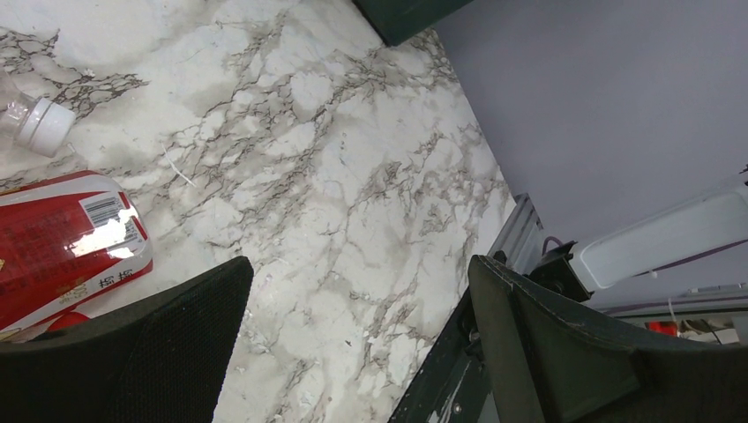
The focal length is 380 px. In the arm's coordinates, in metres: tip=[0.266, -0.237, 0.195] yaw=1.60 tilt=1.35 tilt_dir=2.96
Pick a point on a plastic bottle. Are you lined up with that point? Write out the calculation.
Plastic bottle: at (37, 121)
Spot straight below the gripper: (180, 313)
Offset right in the image: about -0.107 m
Offset up in the image: about 0.084 m
Image right, in the arm's axes = (cos(yaw), sin(yaw)) = (cos(1.60), sin(1.60)) = (-0.029, 1.000)
Image up, in the arm's axes = (-sin(yaw), cos(yaw)) = (-1.000, -0.029)
Move = offset right * image right + offset up * image up = -0.107 * (-0.029, 1.000) + 0.084 * (-1.000, -0.029) = (-0.081, -0.109) m
New position = tip + move = (0.266, -0.237) + (-0.081, -0.109) = (0.185, -0.346) m
Distance to move = sqrt((-0.081)^2 + (-0.109)^2) = 0.136 m
Lined up (within 0.02 m)? 0.136 >= 0.02, so no
